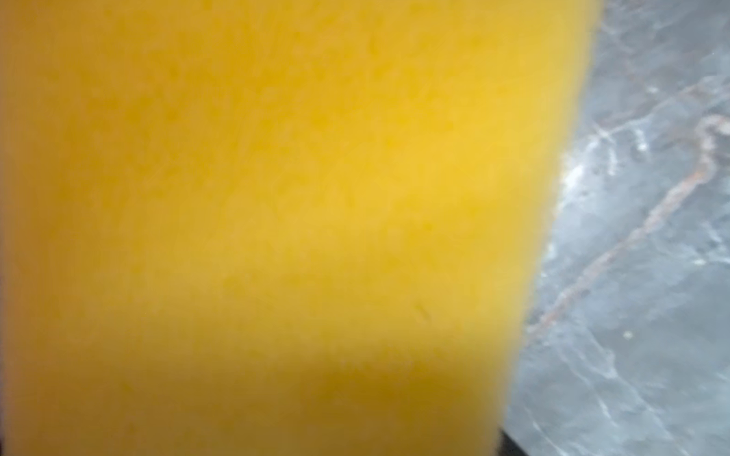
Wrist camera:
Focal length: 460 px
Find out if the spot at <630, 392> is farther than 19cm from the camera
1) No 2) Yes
1
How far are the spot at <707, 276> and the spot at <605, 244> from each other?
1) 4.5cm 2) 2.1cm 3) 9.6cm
2
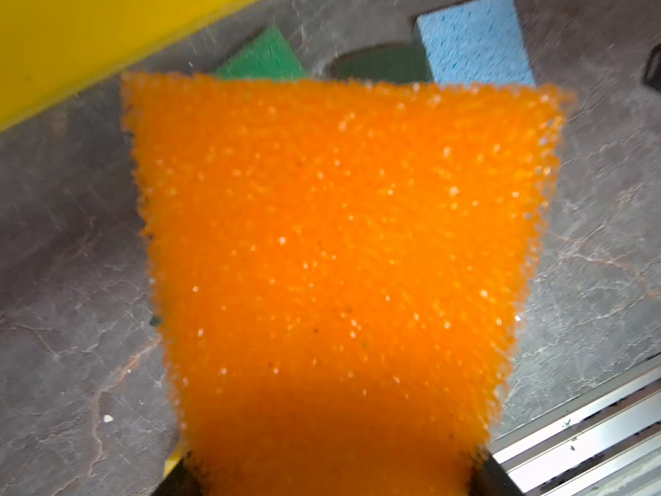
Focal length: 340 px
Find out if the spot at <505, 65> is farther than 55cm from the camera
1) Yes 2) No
2
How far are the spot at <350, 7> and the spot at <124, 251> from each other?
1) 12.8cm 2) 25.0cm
2
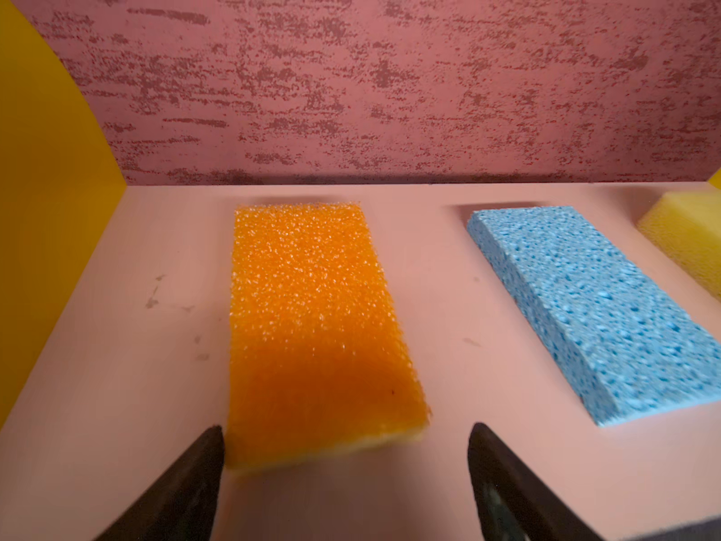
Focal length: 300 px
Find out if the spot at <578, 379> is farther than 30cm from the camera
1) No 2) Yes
1
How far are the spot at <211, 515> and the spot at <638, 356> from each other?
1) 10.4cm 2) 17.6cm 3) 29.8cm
2
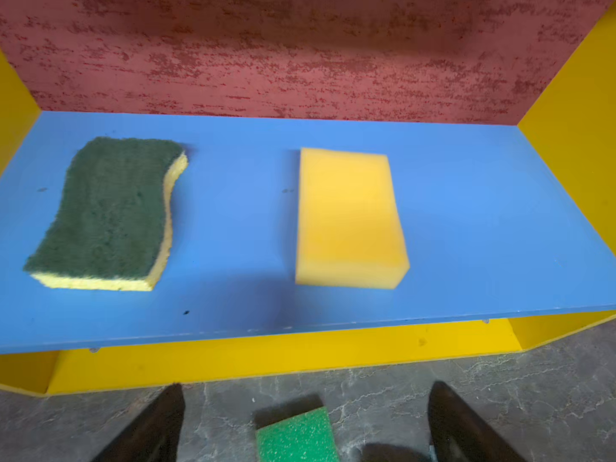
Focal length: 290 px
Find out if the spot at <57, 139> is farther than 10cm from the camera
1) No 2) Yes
2
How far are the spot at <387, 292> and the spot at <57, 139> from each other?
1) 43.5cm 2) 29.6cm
2
